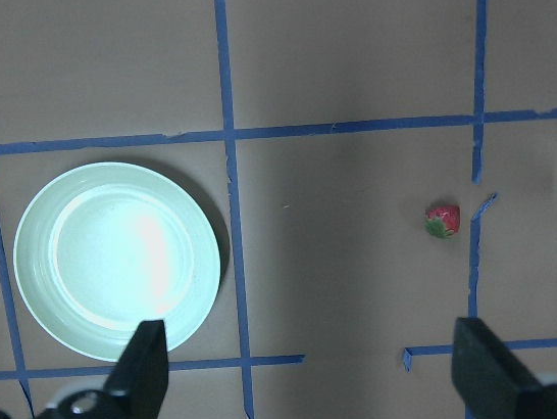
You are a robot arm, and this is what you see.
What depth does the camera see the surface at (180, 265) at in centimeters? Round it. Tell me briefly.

The camera is 48 cm from the surface at (180, 265).

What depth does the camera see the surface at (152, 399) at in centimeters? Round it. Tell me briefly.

The camera is 13 cm from the surface at (152, 399).

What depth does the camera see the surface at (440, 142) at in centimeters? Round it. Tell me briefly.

The camera is 46 cm from the surface at (440, 142).

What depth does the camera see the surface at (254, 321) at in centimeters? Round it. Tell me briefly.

The camera is 49 cm from the surface at (254, 321).

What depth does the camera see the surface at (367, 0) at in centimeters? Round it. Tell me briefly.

The camera is 44 cm from the surface at (367, 0).

